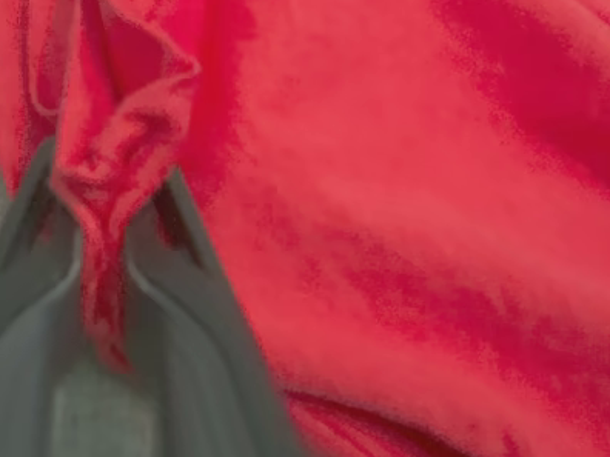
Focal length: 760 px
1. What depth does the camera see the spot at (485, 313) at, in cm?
Roughly 12.4 cm
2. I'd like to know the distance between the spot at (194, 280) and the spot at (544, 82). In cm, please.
Roughly 10.4 cm
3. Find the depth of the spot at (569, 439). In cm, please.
Roughly 13.0 cm
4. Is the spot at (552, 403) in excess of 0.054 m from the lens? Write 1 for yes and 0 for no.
1
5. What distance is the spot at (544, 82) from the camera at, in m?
Roughly 0.162 m
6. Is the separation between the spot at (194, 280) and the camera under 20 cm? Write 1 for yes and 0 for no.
1
